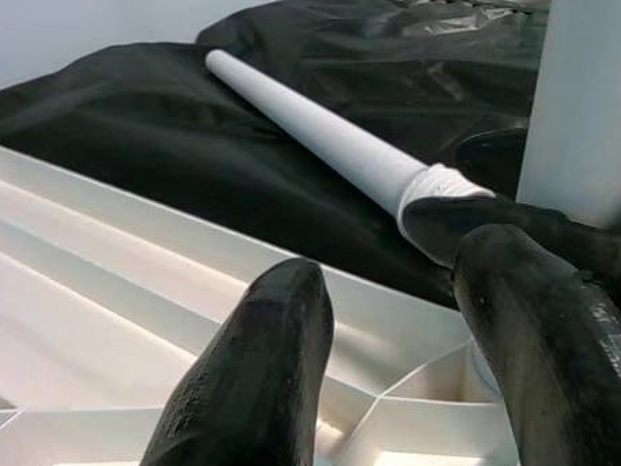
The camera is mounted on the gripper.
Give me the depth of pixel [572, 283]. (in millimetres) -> 71 millimetres
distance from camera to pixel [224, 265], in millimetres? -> 264 millimetres
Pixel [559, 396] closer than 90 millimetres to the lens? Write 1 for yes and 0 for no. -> 1
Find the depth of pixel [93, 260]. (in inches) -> 11.2 inches
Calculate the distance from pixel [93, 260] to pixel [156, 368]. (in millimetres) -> 84 millimetres
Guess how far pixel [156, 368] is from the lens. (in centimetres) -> 23.0 centimetres
